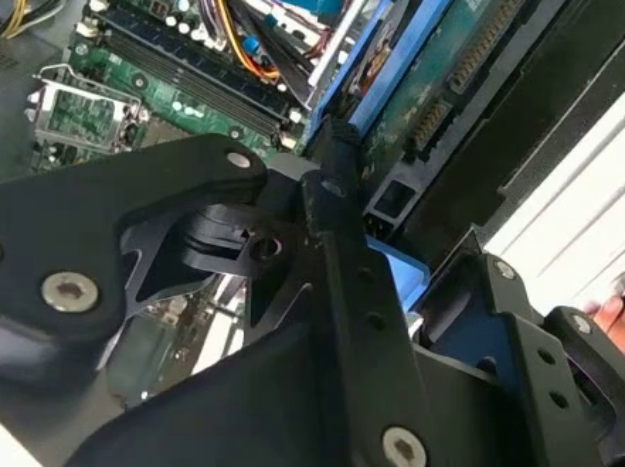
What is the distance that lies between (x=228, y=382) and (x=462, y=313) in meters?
0.062

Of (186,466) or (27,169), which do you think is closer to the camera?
(186,466)

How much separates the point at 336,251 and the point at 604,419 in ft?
0.190

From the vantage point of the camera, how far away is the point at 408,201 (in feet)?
0.407

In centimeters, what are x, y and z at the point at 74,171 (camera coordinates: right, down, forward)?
(-3.6, -0.9, 8.6)

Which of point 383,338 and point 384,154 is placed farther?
point 384,154

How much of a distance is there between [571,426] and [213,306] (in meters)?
0.448

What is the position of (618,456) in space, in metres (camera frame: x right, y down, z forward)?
(0.053, 0.038, 0.094)

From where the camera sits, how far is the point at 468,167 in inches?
4.64

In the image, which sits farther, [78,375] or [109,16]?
[109,16]

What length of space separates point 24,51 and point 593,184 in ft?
1.370

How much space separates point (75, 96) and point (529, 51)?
0.377 meters

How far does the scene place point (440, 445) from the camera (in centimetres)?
6.7

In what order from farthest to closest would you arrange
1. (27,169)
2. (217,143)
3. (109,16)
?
1. (27,169)
2. (109,16)
3. (217,143)

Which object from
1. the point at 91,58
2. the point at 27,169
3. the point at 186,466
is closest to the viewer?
the point at 186,466

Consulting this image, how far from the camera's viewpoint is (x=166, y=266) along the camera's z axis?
0.334ft

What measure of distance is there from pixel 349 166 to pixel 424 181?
0.065 ft

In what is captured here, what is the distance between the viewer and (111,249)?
77mm

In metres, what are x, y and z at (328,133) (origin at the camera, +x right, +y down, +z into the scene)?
(0.004, -0.027, 0.149)

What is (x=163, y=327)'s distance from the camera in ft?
1.538

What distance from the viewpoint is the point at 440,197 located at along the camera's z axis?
0.122m

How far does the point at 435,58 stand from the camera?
0.121 metres

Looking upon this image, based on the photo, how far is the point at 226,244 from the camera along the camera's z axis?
0.351 feet
